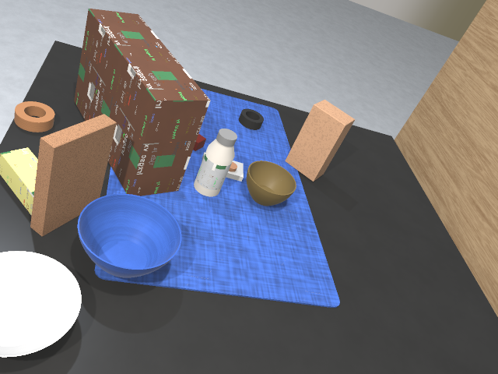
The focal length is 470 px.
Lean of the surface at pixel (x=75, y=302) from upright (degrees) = 39°
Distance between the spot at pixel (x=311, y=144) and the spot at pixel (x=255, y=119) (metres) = 0.174 meters
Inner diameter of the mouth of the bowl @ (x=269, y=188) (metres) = 0.084 meters
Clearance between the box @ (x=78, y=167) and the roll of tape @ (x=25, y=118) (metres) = 0.157 meters
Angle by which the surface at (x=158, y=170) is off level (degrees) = 90°
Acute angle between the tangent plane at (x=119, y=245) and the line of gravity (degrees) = 90°
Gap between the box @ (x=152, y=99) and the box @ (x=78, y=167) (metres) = 0.047 meters
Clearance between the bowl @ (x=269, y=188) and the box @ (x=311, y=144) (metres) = 0.097 meters
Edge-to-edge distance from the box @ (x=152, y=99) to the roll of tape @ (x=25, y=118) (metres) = 0.051 meters
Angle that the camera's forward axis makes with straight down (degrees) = 55°
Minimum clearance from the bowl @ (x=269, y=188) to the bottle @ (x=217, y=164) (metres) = 0.035 meters
